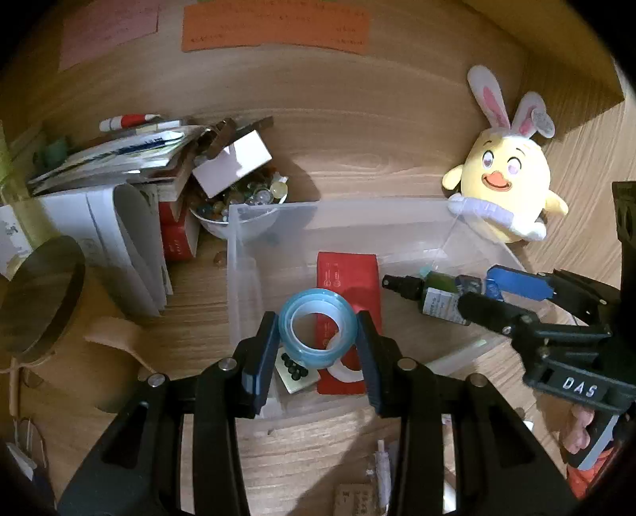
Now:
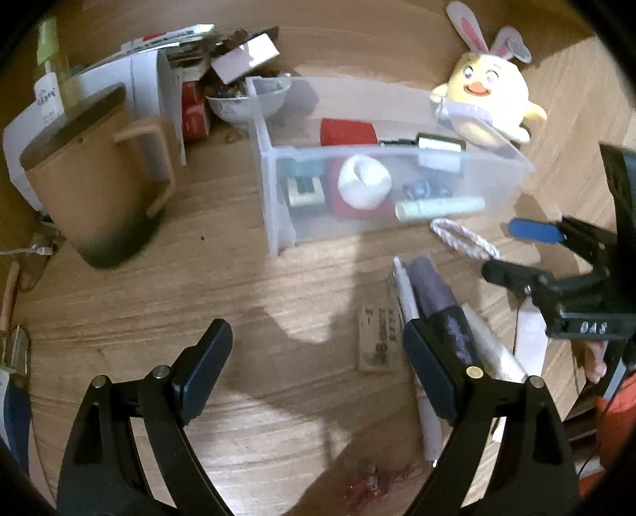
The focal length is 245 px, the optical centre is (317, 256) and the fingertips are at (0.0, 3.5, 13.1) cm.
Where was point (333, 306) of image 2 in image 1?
[316, 482]
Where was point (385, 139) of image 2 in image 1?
[390, 273]
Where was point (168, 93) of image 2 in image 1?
[140, 227]
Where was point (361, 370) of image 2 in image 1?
out of view
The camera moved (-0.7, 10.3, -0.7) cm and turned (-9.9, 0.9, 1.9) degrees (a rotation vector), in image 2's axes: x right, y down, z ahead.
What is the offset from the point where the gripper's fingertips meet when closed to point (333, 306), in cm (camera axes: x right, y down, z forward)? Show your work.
Match in image 1: (316, 482)
Lens distortion: too large to triangulate
Depth by eye ~ 14.4 cm
Right of the camera = (x - centre x) * depth / focal length = (333 - 317) * 14.4 / 245 = 0.9 cm
Down from the camera = (y - centre y) * depth / focal length = (306 - 256) * 14.4 / 245 = 2.9 cm
Offset = (right, down, depth) - fingertips = (0.9, 2.9, 14.4) - (0.0, 3.5, 13.1) = (0.9, -0.6, 1.3) cm
Is that point where the fingertips would close? maybe
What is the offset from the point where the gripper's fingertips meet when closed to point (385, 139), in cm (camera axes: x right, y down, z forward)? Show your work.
Match in image 1: (390, 273)
Lens distortion: too large to triangulate
Depth by eye ~ 25.9 cm
Right of the camera ~ 8.1 cm
Down from the camera ~ -14.0 cm
Offset = (right, down, depth) - fingertips = (8.1, -14.0, 25.9) - (0.0, 3.5, 13.1) = (8.1, -17.5, 12.8) cm
Is that point where the fingertips would close? no
